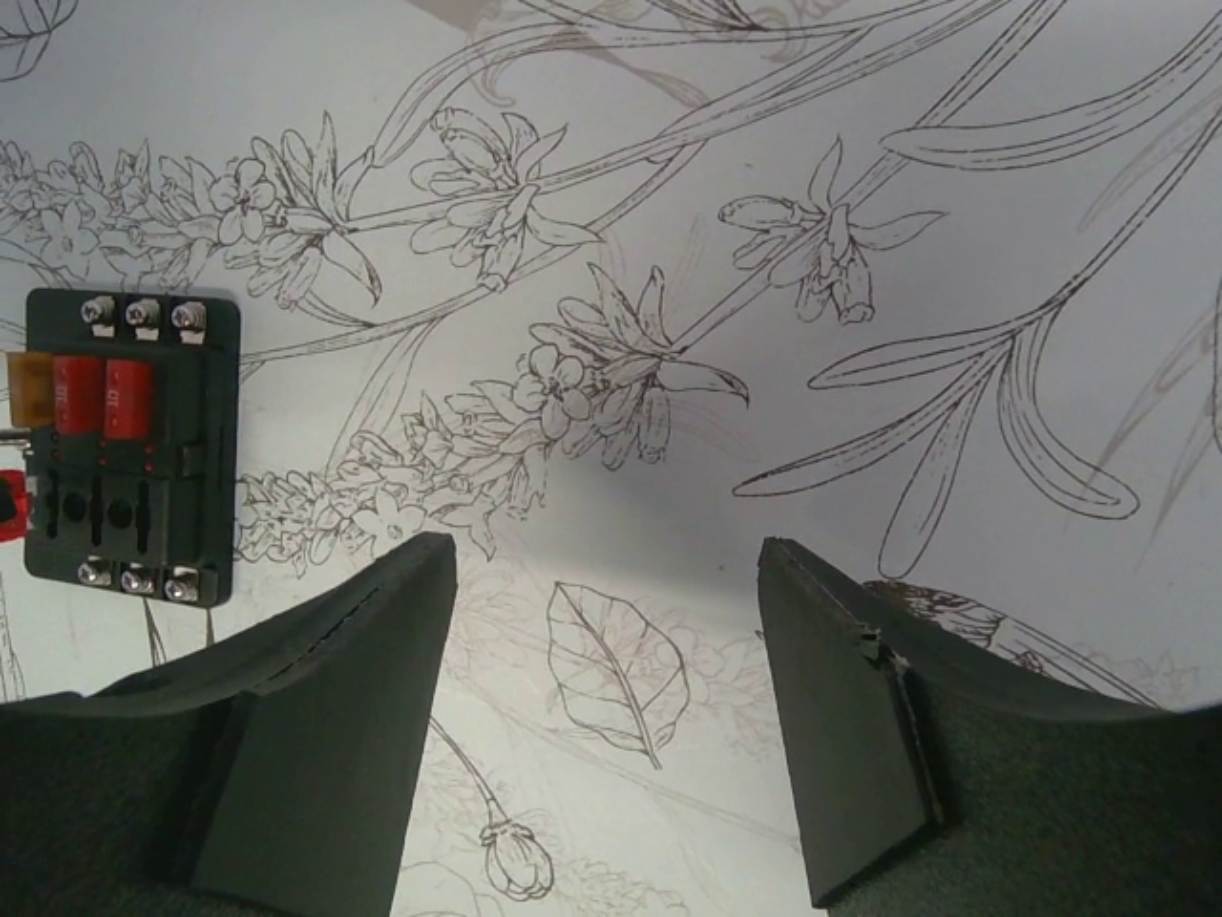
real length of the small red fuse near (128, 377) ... 19 mm
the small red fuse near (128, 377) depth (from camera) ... 181 mm
